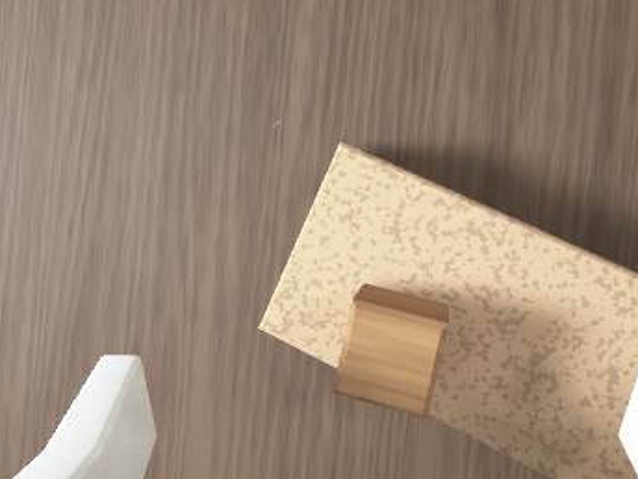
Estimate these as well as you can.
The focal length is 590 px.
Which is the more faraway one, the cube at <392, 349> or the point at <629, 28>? The point at <629, 28>
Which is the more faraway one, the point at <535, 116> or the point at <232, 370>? The point at <232, 370>
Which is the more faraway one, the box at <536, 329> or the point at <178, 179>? The point at <178, 179>
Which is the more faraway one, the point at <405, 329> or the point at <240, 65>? The point at <240, 65>
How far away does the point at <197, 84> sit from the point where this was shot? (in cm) 16.6 cm
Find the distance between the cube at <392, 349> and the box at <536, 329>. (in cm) 3.6 cm
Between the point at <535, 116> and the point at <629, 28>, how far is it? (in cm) 3.2 cm
